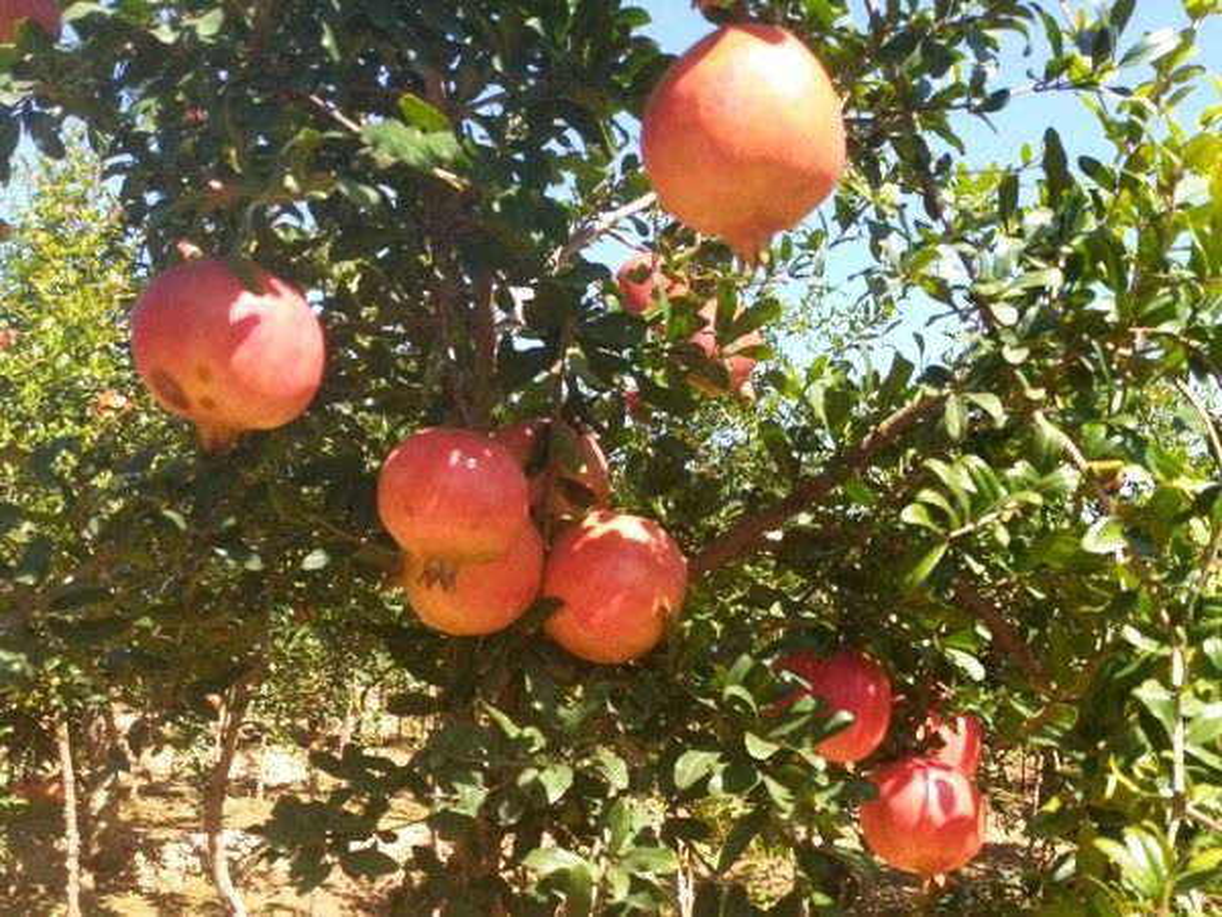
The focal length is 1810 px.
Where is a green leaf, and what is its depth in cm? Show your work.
Position in the image: (412, 145)
Opposite edges: (361, 133), (459, 157)
Size in the image = sqrt((459 - 361)^2 + (157 - 133)^2) = 101 px
True size ≈ 4.9 cm
Depth = focal length * true size / size in the image = 1810 * 4.9 / 101 = 87.8 cm
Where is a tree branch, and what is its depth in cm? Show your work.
Position in the image: (805, 492)
Opposite edges: (691, 573), (941, 398)
Size in the image = sqrt((941 - 691)^2 + (573 - 398)^2) = 305 px
True size ≈ 18.7 cm
Depth = focal length * true size / size in the image = 1810 * 18.7 / 305 = 111.0 cm
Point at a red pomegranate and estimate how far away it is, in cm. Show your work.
Position in the image: (744, 135)
Opposite edges: (736, 253), (760, 25)
Size in the image = sqrt((760 - 736)^2 + (253 - 25)^2) = 229 px
True size ≈ 11.0 cm
Depth = focal length * true size / size in the image = 1810 * 11.0 / 229 = 86.9 cm
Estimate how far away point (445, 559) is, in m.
0.95
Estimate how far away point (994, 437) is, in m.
1.10
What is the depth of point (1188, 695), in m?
0.84
